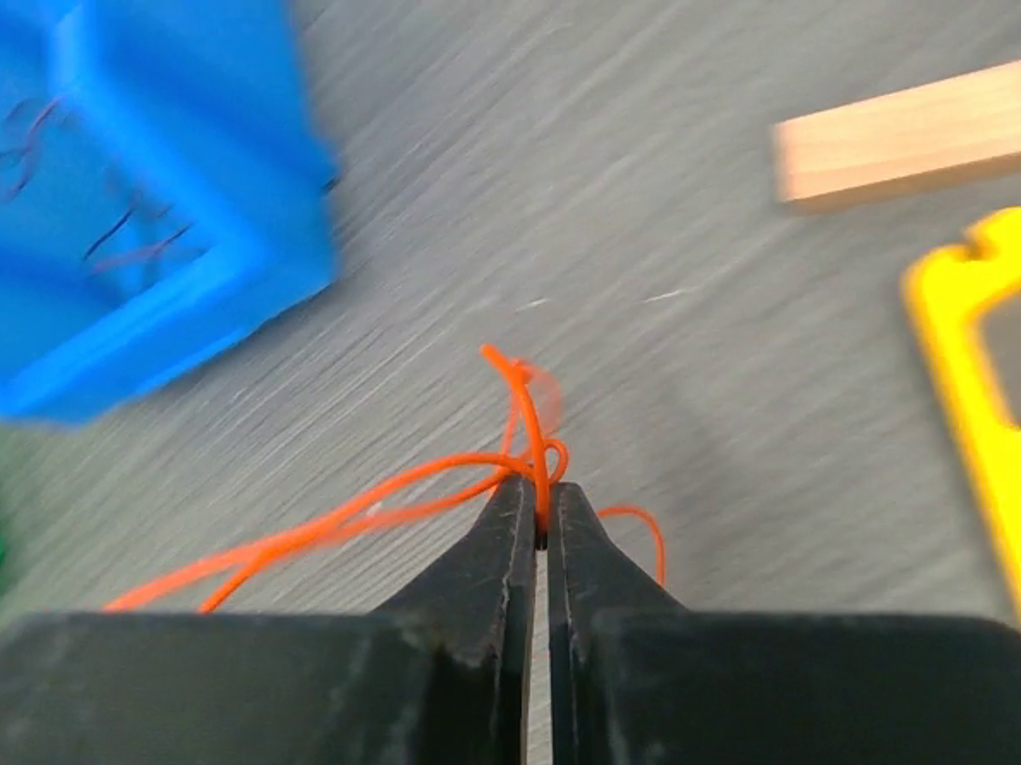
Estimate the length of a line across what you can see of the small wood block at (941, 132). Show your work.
Physical size ≈ 2.7 cm
Opposite edges: (932, 85), (952, 183)
Size in the image = √((952 - 932)² + (183 - 85)²) = 100 px
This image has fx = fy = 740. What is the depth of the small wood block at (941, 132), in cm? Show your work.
Distance = focal length × physical size / size in the image = 740 × 2.7 / 100 = 20.0 cm
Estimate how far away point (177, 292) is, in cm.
25.9
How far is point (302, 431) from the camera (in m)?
0.297
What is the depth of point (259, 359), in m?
0.314
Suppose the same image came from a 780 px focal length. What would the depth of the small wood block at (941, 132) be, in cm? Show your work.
Distance = focal length × physical size / size in the image = 780 × 2.7 / 100 = 21.1 cm
